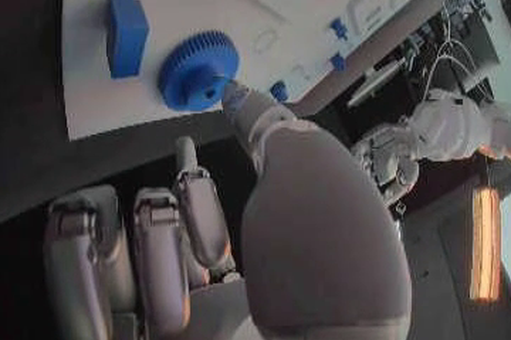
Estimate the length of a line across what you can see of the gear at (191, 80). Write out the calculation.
True size ≈ 5.5 cm
Edge pixels: (175, 109), (220, 32)
Size in pixels = √((220 − 175)² + (109 − 32)²) = 89 px
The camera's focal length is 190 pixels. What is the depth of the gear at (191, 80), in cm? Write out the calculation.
Depth = focal length × true size ÷ size in pixels = 190 × 5.5 ÷ 89 = 11.7 cm
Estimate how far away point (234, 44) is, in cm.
14.3
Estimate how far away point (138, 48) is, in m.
0.064
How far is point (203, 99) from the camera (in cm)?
13.6
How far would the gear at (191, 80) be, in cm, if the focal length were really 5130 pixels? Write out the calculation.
Depth = focal length × true size ÷ size in pixels = 5130 × 5.5 ÷ 89 = 317.0 cm
